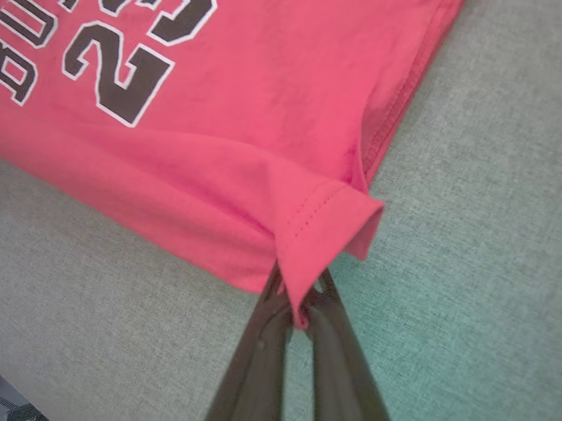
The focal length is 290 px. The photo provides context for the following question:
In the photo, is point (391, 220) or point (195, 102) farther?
point (195, 102)

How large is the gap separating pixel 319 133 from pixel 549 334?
13.2 centimetres

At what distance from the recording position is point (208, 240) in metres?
0.140

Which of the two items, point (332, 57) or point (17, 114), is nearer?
point (332, 57)

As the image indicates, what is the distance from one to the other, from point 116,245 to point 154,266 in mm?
27

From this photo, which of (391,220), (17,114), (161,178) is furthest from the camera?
(17,114)

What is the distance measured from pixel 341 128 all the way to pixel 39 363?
21.4 cm

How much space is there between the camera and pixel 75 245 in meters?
0.167

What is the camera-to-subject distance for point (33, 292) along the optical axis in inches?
6.70

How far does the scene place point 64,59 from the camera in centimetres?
18.8

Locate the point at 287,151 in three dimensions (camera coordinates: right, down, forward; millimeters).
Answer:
(3, -29, 143)

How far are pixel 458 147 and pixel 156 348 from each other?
175 mm

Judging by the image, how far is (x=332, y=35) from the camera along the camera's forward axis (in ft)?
0.488

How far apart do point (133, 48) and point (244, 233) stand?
129 millimetres

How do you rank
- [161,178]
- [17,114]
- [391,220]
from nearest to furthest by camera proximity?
[391,220] → [161,178] → [17,114]

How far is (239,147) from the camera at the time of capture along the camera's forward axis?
0.457 ft

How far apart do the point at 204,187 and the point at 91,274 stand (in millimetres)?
83

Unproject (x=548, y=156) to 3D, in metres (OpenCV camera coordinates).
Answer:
(0.118, -0.024, 0.120)

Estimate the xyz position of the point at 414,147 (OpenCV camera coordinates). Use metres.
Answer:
(0.062, -0.030, 0.134)

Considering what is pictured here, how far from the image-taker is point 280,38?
15.5 cm

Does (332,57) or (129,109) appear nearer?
(332,57)

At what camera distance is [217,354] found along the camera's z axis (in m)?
0.135

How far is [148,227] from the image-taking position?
0.492 ft
